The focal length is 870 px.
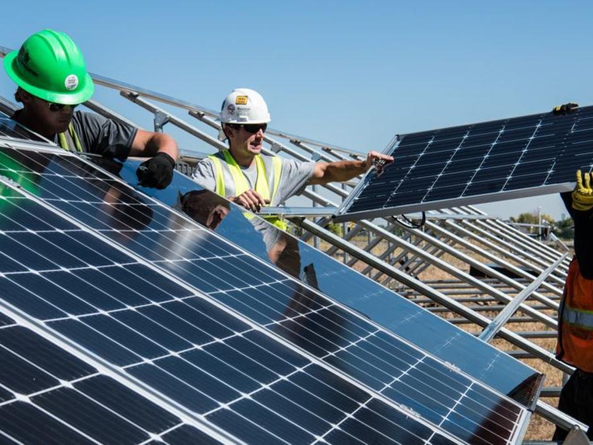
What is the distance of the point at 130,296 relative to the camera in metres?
3.09

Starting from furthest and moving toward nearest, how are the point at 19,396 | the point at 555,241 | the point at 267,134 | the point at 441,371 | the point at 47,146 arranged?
the point at 555,241, the point at 267,134, the point at 47,146, the point at 441,371, the point at 19,396

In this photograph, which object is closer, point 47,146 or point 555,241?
point 47,146

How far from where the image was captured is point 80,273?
10.1ft

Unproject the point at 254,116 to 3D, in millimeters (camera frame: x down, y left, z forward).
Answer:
(-715, 287, 5853)

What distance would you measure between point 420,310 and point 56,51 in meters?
2.66

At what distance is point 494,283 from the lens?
622 inches

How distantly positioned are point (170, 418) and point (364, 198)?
402cm

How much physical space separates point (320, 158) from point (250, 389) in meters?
9.23

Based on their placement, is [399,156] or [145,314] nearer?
[145,314]

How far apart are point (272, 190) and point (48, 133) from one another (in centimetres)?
168

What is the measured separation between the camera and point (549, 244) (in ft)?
87.8

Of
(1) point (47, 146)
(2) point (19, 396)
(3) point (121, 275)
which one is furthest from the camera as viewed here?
(1) point (47, 146)

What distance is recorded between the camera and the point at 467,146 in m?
6.95

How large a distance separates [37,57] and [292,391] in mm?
2945

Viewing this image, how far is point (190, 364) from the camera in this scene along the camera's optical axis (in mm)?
2790

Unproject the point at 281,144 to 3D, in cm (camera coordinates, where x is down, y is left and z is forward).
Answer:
(-104, 21, 1167)

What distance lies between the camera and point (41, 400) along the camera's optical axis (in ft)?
6.73

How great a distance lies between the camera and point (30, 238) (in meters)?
3.14

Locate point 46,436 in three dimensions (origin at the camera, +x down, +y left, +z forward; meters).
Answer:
(0.48, 0.56, 1.92)

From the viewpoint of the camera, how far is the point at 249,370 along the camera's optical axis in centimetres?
299

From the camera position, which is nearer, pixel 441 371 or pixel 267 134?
pixel 441 371

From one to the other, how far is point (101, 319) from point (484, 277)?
565 inches
